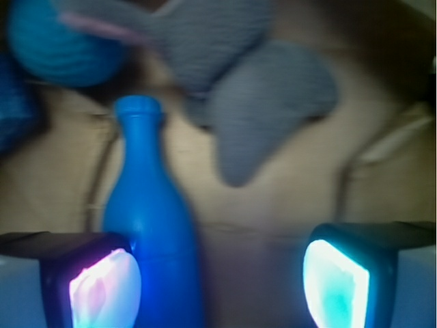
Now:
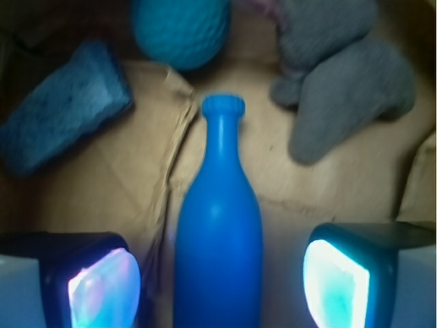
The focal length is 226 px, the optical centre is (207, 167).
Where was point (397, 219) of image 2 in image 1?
hidden
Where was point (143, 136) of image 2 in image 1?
[54, 154]
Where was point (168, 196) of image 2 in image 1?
[86, 224]
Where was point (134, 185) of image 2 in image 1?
[48, 212]
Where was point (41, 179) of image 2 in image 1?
out of view
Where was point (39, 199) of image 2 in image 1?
out of view
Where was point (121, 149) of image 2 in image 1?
[30, 171]
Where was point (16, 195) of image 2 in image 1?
out of view
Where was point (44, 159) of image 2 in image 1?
out of view
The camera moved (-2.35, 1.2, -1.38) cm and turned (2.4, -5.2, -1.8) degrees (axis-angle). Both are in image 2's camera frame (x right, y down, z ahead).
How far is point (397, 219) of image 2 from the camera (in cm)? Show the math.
In image 1: hidden, so can't triangulate
Estimated depth ≈ 9.6 cm
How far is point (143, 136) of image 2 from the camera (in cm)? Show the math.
In image 1: (54, 154)
Lens distortion: too large to triangulate
Estimated depth ≈ 11.0 cm
